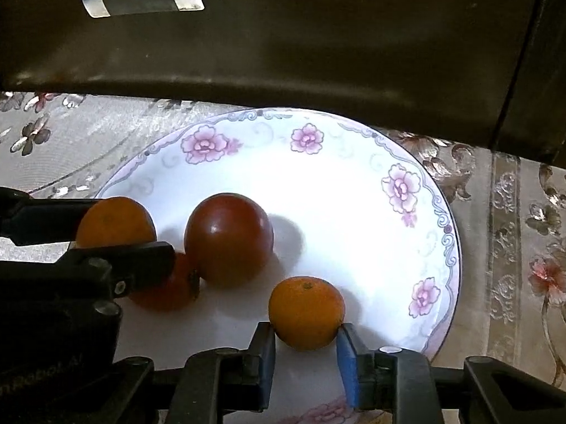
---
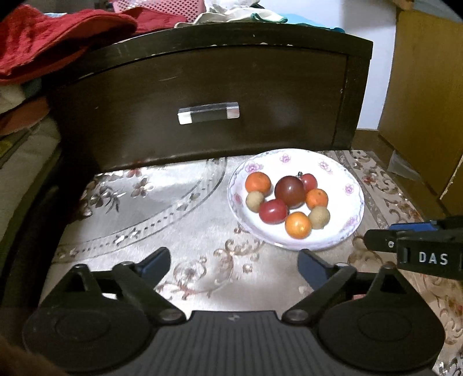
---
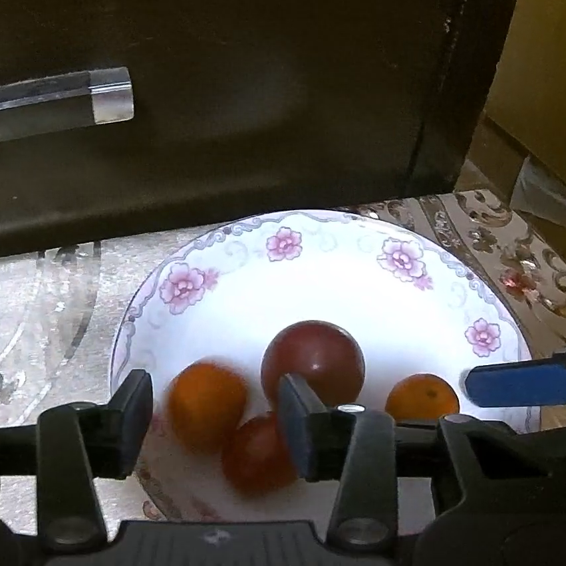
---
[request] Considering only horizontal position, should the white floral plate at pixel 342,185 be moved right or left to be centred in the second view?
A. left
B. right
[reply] A. left
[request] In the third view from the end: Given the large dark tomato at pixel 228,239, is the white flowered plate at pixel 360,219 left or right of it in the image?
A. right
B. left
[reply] A. right
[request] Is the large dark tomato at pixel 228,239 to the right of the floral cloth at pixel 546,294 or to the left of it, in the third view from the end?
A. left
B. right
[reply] A. left
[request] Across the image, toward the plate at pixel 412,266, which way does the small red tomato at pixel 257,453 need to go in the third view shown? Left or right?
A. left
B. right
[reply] B. right
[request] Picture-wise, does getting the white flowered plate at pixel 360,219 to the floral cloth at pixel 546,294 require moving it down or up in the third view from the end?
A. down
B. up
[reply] A. down
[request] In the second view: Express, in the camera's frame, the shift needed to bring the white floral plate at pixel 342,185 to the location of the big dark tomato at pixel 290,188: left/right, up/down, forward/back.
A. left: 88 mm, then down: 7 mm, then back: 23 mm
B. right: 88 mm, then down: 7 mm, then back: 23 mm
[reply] A. left: 88 mm, then down: 7 mm, then back: 23 mm
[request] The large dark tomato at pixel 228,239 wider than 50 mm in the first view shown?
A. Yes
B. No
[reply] B. No
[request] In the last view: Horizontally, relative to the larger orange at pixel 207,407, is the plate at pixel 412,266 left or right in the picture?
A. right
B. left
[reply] A. right
